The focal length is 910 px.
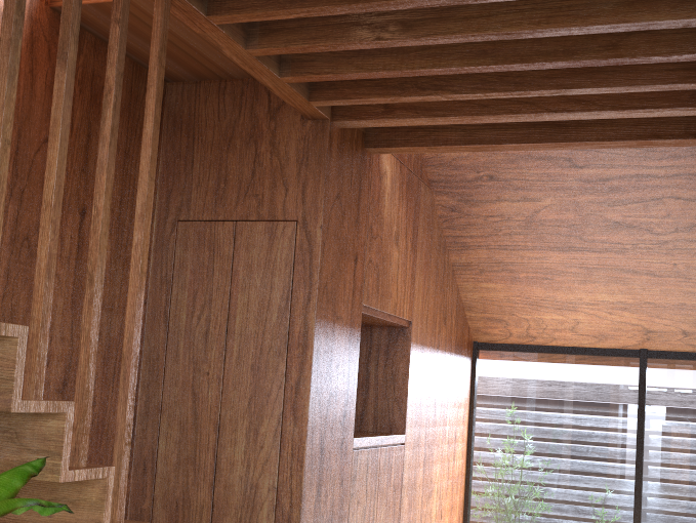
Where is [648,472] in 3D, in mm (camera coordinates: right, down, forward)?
(2048, 1435, 6088)

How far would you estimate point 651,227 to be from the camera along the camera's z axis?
208 inches

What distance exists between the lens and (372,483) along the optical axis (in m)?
4.56

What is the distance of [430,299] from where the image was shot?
550 cm

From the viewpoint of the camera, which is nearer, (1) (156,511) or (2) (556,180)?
(1) (156,511)

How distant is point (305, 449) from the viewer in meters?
3.76

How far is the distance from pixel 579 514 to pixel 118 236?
392 cm

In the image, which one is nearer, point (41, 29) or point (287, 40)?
point (287, 40)

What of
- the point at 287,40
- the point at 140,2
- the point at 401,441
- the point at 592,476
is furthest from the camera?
the point at 592,476

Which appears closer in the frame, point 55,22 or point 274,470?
point 55,22

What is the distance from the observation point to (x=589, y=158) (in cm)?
499

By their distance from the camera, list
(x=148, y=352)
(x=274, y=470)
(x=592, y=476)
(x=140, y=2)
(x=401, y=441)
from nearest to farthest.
(x=140, y=2) < (x=274, y=470) < (x=148, y=352) < (x=401, y=441) < (x=592, y=476)

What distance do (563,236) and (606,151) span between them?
0.75 metres

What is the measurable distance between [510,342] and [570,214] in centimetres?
144

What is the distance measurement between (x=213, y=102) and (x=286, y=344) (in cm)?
117

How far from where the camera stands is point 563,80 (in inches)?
133

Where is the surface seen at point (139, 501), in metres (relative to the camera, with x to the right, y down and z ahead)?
(-0.92, 1.06, 3.99)

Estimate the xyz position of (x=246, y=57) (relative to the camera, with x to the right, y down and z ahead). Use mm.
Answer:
(-362, -725, 3300)

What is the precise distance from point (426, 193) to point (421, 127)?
3.72ft

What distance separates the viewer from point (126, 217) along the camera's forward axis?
13.1 ft

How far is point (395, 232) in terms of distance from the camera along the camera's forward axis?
4839mm

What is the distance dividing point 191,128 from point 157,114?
1452 millimetres

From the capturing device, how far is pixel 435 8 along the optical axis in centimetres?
300
